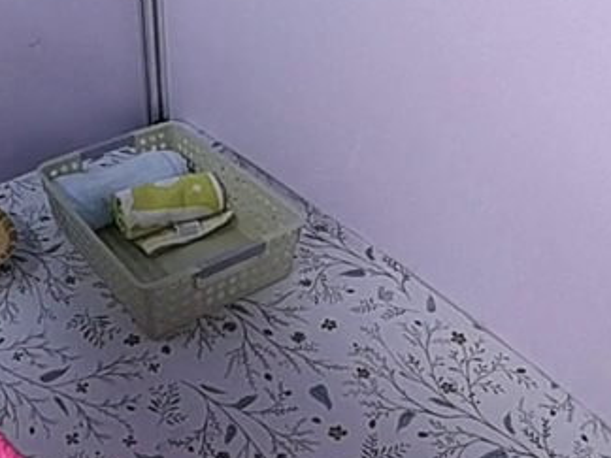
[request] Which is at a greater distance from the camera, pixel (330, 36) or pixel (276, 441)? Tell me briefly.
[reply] Probably pixel (330, 36).
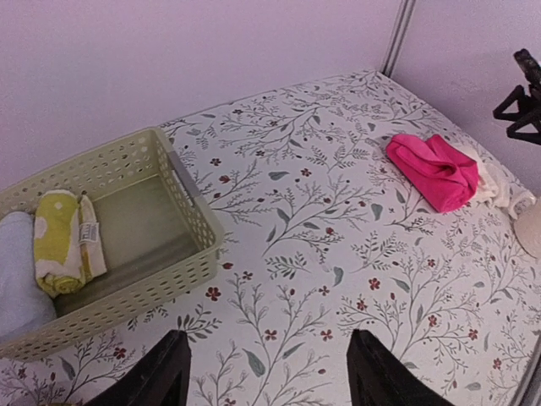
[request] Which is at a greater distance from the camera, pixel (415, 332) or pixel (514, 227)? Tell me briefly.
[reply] Probably pixel (514, 227).
